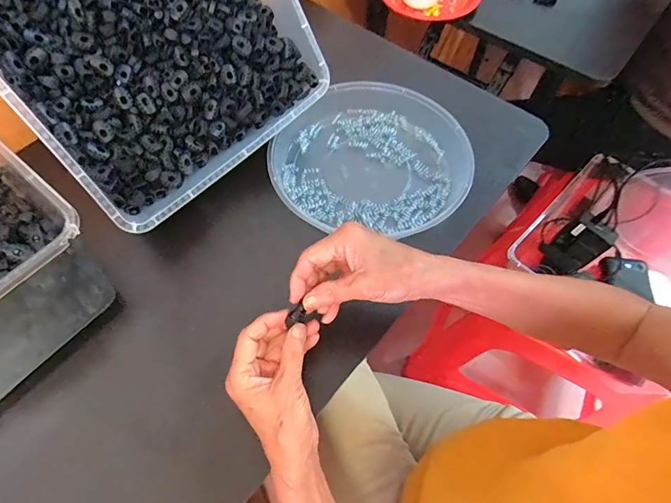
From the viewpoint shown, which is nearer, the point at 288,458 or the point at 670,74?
the point at 288,458

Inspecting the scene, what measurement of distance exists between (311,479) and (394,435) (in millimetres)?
229

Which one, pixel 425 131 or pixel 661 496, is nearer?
pixel 661 496

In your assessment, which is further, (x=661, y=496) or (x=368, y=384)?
(x=368, y=384)

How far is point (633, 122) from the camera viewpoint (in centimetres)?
81.1

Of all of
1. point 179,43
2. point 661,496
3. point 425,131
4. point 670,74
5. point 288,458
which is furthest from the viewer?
point 670,74

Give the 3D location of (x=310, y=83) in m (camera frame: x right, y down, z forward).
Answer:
(-0.031, -0.200, 0.471)

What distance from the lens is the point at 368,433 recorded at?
49.2 centimetres

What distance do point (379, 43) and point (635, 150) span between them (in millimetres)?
604

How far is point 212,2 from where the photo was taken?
1.444 ft

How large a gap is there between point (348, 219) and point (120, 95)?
0.276 m

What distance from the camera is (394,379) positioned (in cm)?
58.6

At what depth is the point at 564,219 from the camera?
32.41 inches

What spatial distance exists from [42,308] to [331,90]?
408 millimetres

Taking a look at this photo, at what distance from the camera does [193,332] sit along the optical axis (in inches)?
18.96

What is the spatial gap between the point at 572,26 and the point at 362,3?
383 mm

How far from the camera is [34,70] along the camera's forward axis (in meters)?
0.365

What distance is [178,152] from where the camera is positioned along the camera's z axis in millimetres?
430

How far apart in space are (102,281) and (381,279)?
284 mm

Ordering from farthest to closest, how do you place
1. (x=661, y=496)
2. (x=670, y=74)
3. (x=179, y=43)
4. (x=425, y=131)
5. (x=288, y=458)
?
(x=670, y=74)
(x=425, y=131)
(x=179, y=43)
(x=288, y=458)
(x=661, y=496)

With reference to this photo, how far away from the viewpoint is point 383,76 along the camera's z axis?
603 mm

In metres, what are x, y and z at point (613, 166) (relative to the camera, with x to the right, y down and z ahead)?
(0.487, -0.148, 0.723)

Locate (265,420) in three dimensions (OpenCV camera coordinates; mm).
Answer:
(-55, 133, 308)
